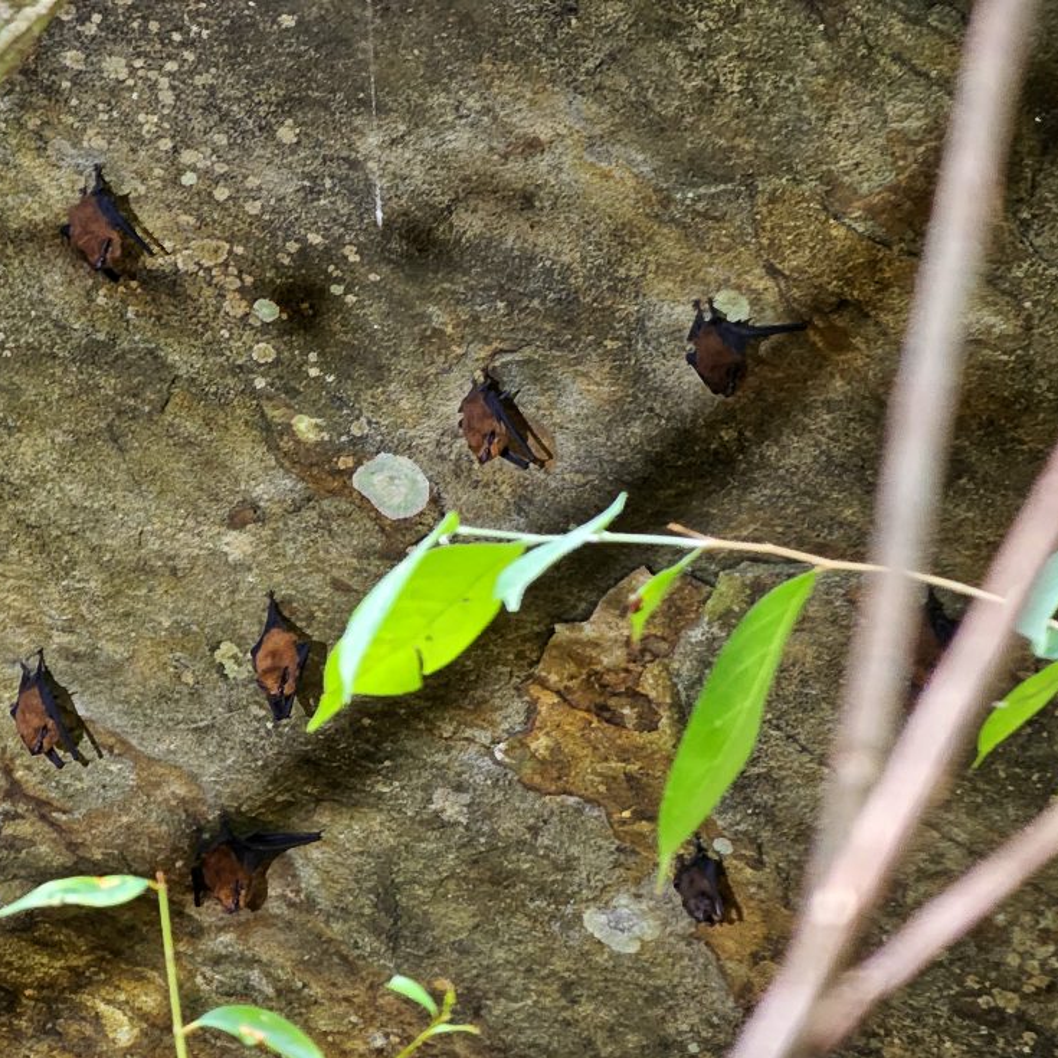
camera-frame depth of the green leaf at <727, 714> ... 52.9 cm
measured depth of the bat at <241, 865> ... 107.0 cm
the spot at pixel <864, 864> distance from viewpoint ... 40.0 cm
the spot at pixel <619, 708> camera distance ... 105.7 cm
